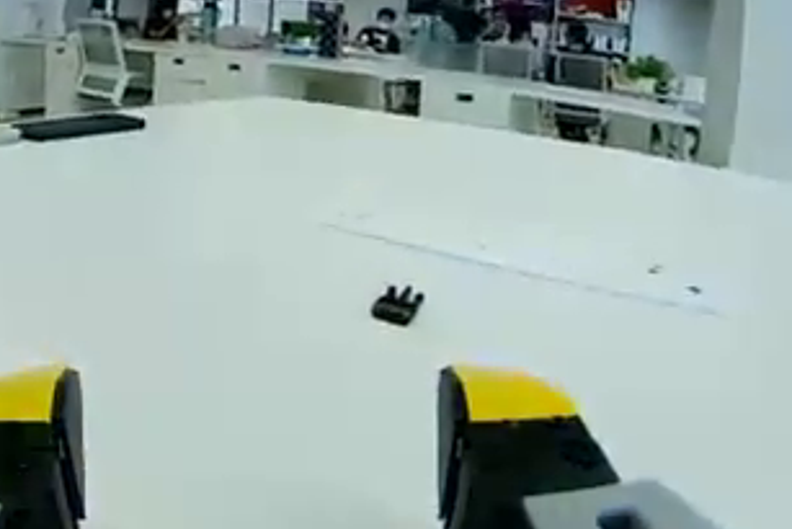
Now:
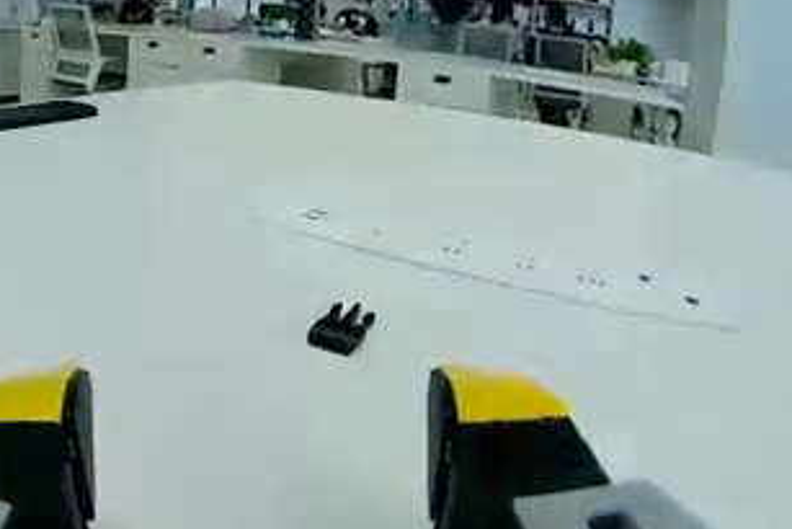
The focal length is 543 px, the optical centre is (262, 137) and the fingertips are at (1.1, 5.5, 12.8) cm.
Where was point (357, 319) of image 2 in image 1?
[410, 298]
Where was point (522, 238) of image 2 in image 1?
[548, 238]
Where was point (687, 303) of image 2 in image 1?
[690, 292]
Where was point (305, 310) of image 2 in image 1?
[363, 295]
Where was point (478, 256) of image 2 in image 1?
[510, 252]
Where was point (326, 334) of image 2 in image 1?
[388, 308]
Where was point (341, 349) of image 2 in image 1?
[400, 321]
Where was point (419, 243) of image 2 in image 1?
[457, 241]
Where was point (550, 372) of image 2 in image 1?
[561, 370]
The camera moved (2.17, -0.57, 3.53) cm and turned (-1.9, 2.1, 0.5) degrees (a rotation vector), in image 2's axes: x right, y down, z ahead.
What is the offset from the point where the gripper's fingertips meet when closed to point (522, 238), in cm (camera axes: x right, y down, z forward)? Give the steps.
In image 1: (548, 238)
Lens distortion: too large to triangulate
Depth by eye ~ 29.5 cm
Right of the camera ~ 15.6 cm
Down from the camera ~ 6.1 cm
Offset = (right, down, depth) - fingertips = (15.6, 6.1, 29.5) - (1.1, 5.5, 12.8) = (14.5, 0.6, 16.7) cm
Between the fingers? no
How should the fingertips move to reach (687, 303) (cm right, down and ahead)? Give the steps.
In image 1: (690, 292)
Lens distortion: noticeable, but triangulation still works here
Without the rotation = (690, 292) rotated by (1.9, -2.1, -0.5) degrees = (656, 265)
Parallax in y = 265 - 303 = -38 px
Pixels from centre = 265 - 137 = 128 px
Depth = (focal length * move down - pixels from centre * move ahead) / parallax = (543 * (-0.57) - 128 * 3.53) / (-38) = (-309.51 - 451.84) / (-38) = -761.35 / (-38) = 20.0 cm
Right of the camera ~ 21.2 cm
Down from the camera ~ 8.3 cm
Offset = (right, down, depth) - fingertips = (21.2, 8.3, 20.0) - (1.1, 5.5, 12.8) = (20.1, 2.8, 7.2) cm
Between the fingers? no
